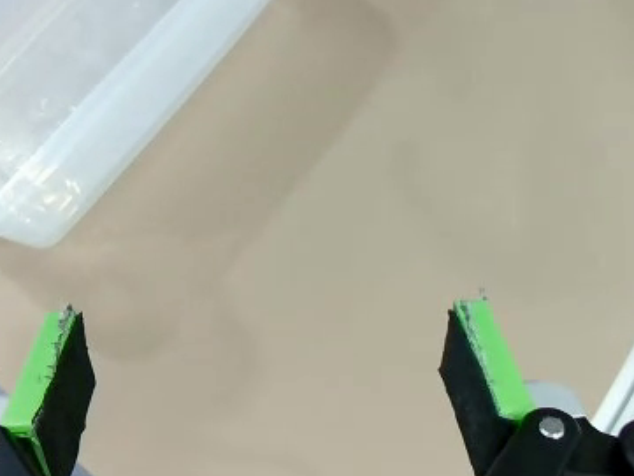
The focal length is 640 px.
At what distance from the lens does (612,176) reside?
1.462 feet

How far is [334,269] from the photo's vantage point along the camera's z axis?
1.401ft

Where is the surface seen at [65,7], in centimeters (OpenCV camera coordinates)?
(-20.9, -19.3, 48.1)

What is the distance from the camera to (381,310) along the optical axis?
419 mm

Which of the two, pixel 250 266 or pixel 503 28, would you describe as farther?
pixel 503 28

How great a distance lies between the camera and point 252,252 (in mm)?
431

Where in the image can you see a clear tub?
(172, 65)

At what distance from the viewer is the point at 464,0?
49.2cm

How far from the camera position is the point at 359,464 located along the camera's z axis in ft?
1.277

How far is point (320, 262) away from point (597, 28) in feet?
1.017

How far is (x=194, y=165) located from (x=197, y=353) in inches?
5.32

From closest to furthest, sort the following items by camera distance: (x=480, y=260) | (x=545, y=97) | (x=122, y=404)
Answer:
(x=122, y=404) → (x=480, y=260) → (x=545, y=97)

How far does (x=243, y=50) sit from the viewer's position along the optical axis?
18.86 inches

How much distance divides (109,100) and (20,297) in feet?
0.571

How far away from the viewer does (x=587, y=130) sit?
456 millimetres

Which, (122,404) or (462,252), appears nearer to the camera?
(122,404)

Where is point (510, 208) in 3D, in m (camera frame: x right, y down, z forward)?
(0.138, -0.020, 0.439)

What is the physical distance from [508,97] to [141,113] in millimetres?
272
